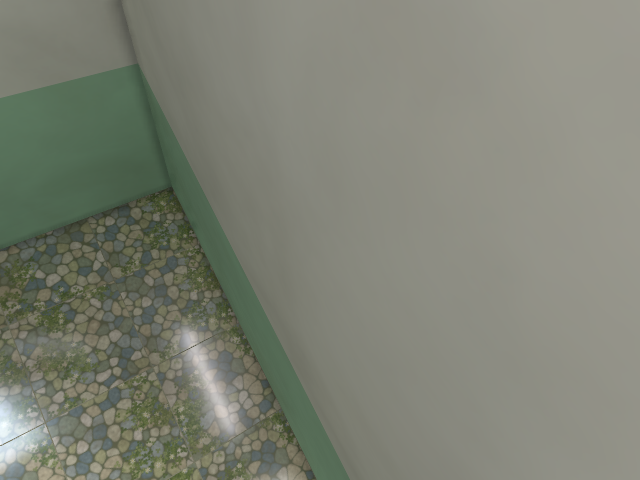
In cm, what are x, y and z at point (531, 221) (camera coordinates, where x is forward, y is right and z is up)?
(18.4, 9.7, 0.9)

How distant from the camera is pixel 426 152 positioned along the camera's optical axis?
22.7 cm

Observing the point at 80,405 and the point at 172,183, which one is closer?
the point at 80,405

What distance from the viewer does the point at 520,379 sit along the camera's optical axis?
0.781 feet

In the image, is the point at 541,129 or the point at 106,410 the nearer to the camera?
the point at 541,129

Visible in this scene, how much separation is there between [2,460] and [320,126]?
5.885 feet

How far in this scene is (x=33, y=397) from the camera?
1494mm

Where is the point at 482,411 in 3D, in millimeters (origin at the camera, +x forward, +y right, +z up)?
(291, 118, -125)

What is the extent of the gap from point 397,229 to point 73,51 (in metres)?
1.077

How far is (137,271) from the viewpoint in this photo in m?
1.716

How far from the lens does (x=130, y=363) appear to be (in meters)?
1.601

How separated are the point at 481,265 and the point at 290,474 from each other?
65.94 inches

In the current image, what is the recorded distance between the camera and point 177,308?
1705 millimetres

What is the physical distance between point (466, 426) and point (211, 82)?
0.512m

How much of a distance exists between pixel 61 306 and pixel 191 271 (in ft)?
1.688

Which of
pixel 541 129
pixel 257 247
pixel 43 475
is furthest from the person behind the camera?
pixel 43 475

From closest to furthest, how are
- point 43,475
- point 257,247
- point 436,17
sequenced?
1. point 436,17
2. point 257,247
3. point 43,475

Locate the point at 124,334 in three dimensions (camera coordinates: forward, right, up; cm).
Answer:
(162.9, -79.6, -38.5)

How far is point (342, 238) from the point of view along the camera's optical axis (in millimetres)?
382

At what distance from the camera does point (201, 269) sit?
70.03 inches

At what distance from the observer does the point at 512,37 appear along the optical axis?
15.6 cm

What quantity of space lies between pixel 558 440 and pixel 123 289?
1.744m

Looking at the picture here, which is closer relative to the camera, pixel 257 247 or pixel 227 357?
pixel 257 247
